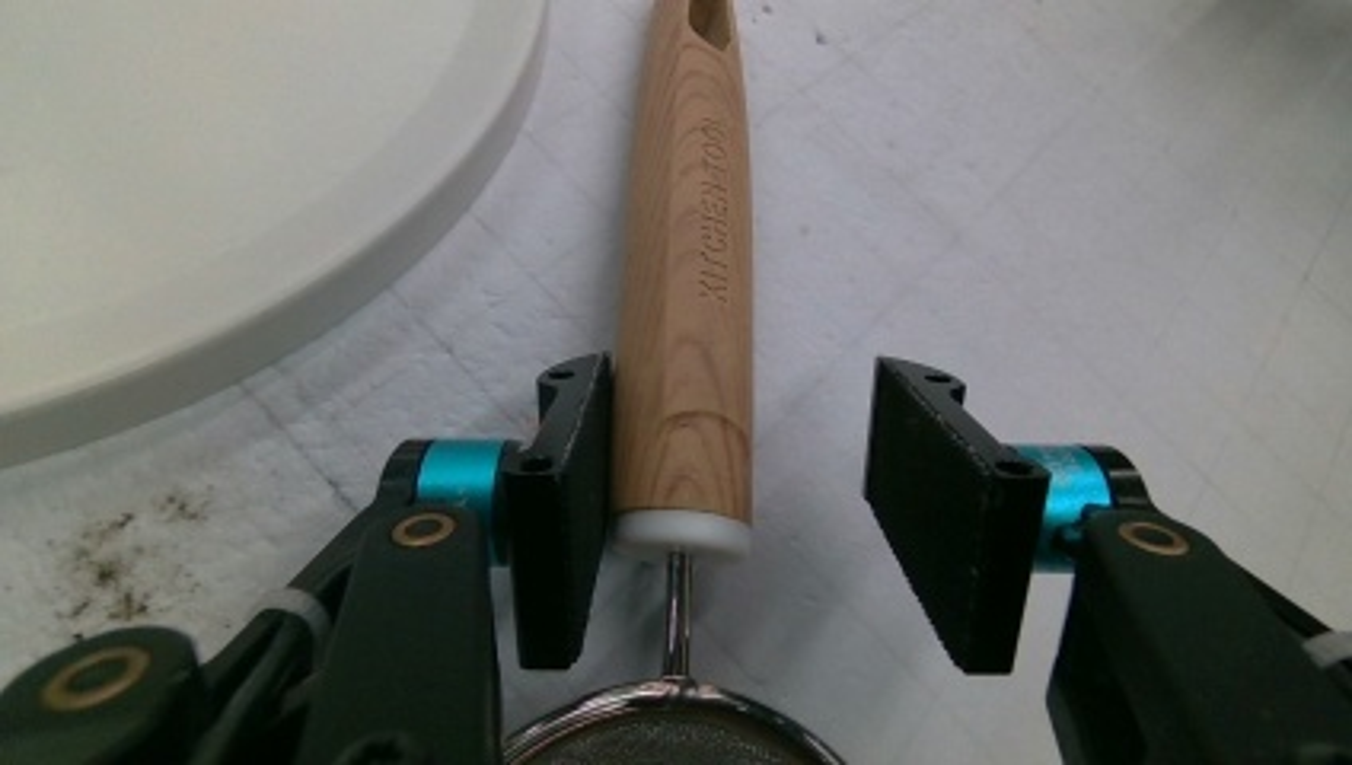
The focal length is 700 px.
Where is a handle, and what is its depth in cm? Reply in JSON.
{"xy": [687, 288], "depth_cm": 10.5}
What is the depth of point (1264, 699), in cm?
4.8
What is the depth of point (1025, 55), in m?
0.18
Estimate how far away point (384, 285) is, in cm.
11.1
